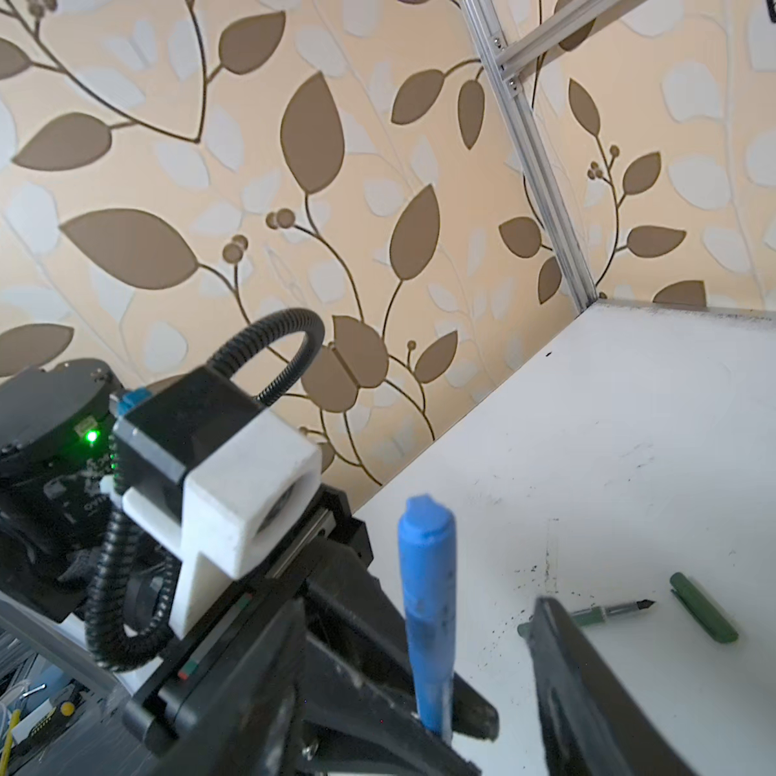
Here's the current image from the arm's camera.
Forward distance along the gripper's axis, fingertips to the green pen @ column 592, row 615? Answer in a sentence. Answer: The remaining forward travel before the fingers are even with the green pen @ column 592, row 615 is 19.0 cm.
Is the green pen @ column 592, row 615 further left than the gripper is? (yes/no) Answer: no
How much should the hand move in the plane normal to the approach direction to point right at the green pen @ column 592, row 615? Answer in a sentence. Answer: The sideways and vertical offset from the gripper's axis to the green pen @ column 592, row 615 is 15.5 cm right and 26.2 cm down.
